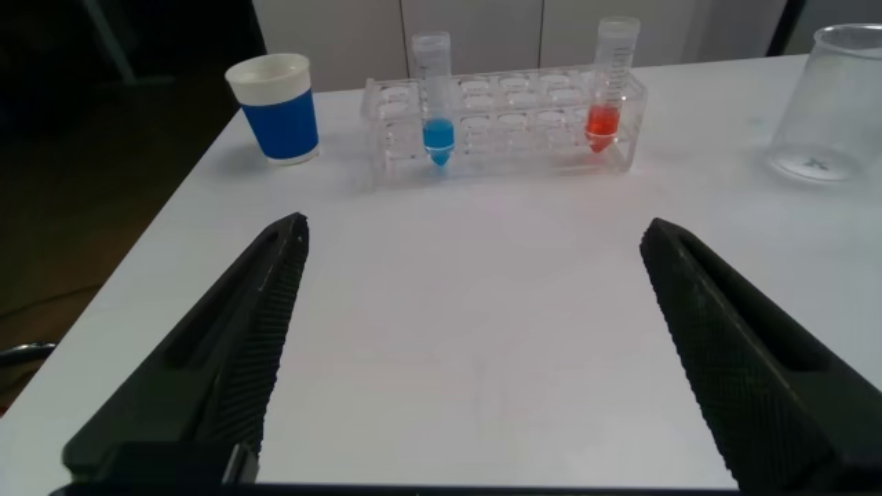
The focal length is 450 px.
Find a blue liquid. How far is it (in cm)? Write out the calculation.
Location: (438, 139)
Opposite edges: (438, 119), (438, 164)
Span in the image = 164 - 119 = 45 px
Physical span: about 4.0 cm
Depth = focal length * physical span / span in the image = 450 * 4.0 / 45 = 40.0 cm
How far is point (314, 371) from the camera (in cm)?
26.9
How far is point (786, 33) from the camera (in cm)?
136.9
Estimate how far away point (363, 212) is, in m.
0.389
